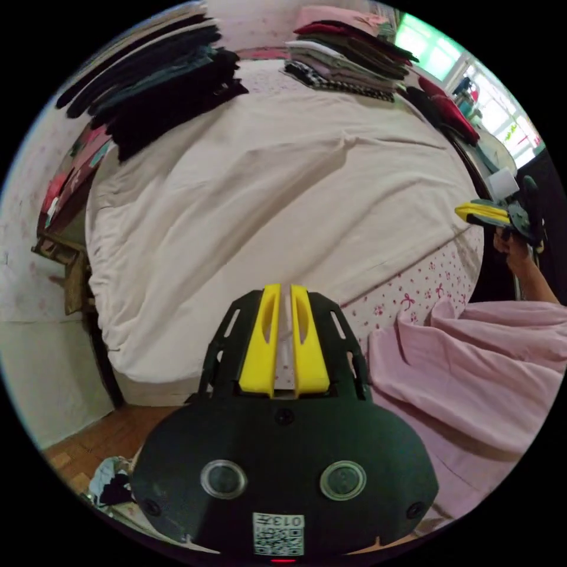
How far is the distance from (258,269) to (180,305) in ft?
0.424

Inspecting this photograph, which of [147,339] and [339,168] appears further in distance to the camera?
[339,168]

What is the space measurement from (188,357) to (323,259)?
0.801 ft

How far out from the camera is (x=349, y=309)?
236 millimetres

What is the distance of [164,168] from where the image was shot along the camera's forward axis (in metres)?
0.245

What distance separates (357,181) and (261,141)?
0.209 meters

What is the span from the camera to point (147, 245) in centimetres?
22.2

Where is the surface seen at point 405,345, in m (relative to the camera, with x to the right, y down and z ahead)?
(0.202, 0.098, 0.230)

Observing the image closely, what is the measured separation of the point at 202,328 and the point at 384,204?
36.4 cm

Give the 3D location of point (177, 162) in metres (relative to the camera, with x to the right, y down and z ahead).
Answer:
(-0.232, -0.267, 0.247)

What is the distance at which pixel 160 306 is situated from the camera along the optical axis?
0.674ft

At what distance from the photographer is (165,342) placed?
20.9 cm

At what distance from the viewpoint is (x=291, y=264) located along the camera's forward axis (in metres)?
0.223

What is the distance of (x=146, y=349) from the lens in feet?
0.660

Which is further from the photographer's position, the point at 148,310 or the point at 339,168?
the point at 339,168

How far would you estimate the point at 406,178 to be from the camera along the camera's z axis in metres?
0.266

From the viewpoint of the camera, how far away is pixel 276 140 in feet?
0.860

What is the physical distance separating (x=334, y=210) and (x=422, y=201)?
9.32 inches

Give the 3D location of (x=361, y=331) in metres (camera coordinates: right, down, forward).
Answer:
(0.115, 0.066, 0.234)

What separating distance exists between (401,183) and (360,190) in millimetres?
130
